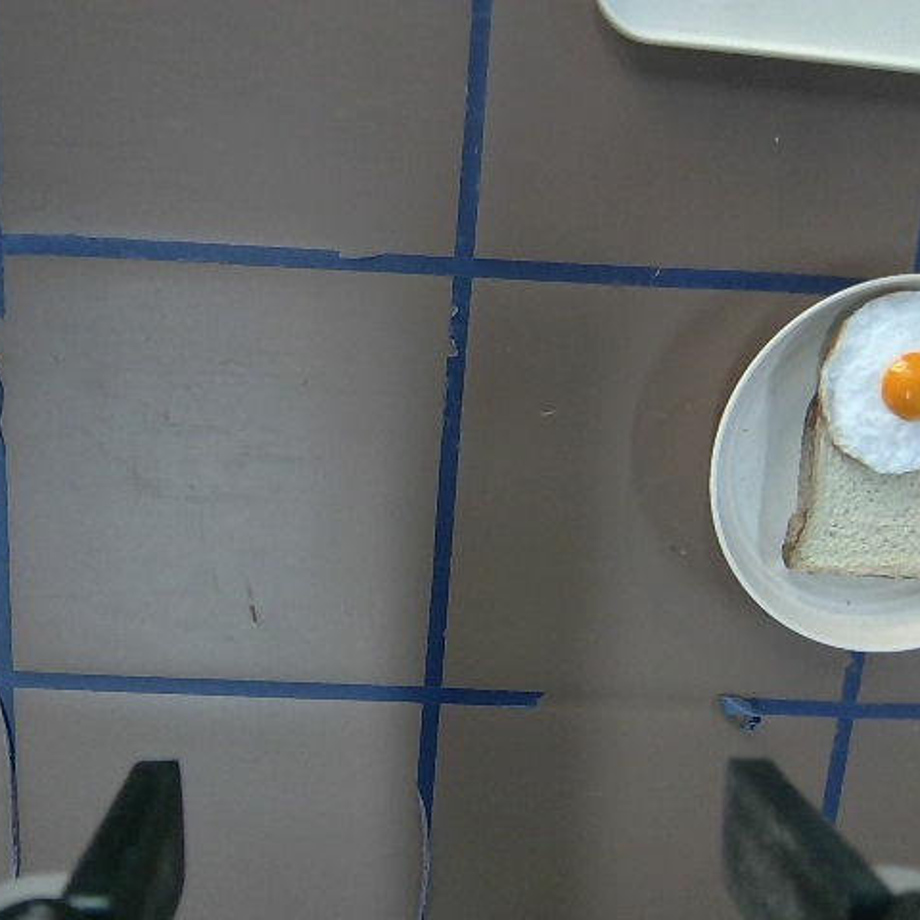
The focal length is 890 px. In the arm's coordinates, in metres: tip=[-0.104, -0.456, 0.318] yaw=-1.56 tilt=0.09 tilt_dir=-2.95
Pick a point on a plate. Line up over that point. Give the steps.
Plate: at (846, 612)
Where the gripper would land: (390, 453)
Error right in the picture ≈ 0.254 m
Error up in the picture ≈ -0.092 m
Picture right, in the arm's axes = (cos(yaw), sin(yaw)) = (cos(-1.56), sin(-1.56)) = (0.011, -1.000)
Picture up, in the arm's axes = (-sin(yaw), cos(yaw)) = (1.000, 0.011)
Move = error right × picture right + error up × picture up = 0.254 × (0.011, -1.000) + (-0.092) × (1.000, 0.011) = (-0.089, -0.255) m
Goal = tip + move = (-0.104, -0.456) + (-0.089, -0.255) = (-0.193, -0.711) m
Length of the move = √((-0.089)² + (-0.255)²) = 0.270 m
Lined up already (within 0.02 m)? 0.270 ≥ 0.02, so no
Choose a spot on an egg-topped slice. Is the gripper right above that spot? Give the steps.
Egg-topped slice: at (901, 378)
Where the gripper would land: (390, 453)
Error right in the picture ≈ 0.256 m
Error up in the picture ≈ 0.042 m
Picture right, in the arm's axes = (cos(yaw), sin(yaw)) = (cos(-1.56), sin(-1.56)) = (0.011, -1.000)
Picture up, in the arm's axes = (-sin(yaw), cos(yaw)) = (1.000, 0.011)
Move = error right × picture right + error up × picture up = 0.256 × (0.011, -1.000) + 0.042 × (1.000, 0.011) = (0.045, -0.256) m
Goal = tip + move = (-0.104, -0.456) + (0.045, -0.256) = (-0.059, -0.712) m
Length of the move = √(0.045² + (-0.256)²) = 0.260 m
Lined up (within 0.02 m)? 0.260 ≥ 0.02, so no
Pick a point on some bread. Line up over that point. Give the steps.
Bread: at (863, 522)
Where the gripper would land: (390, 453)
Error right in the picture ≈ 0.252 m
Error up in the picture ≈ -0.037 m
Picture right, in the arm's axes = (cos(yaw), sin(yaw)) = (cos(-1.56), sin(-1.56)) = (0.011, -1.000)
Picture up, in the arm's axes = (-sin(yaw), cos(yaw)) = (1.000, 0.011)
Move = error right × picture right + error up × picture up = 0.252 × (0.011, -1.000) + (-0.037) × (1.000, 0.011) = (-0.034, -0.252) m
Goal = tip + move = (-0.104, -0.456) + (-0.034, -0.252) = (-0.138, -0.708) m
Length of the move = √((-0.034)² + (-0.252)²) = 0.254 m
Lined up already (within 0.02 m)? 0.254 ≥ 0.02, so no
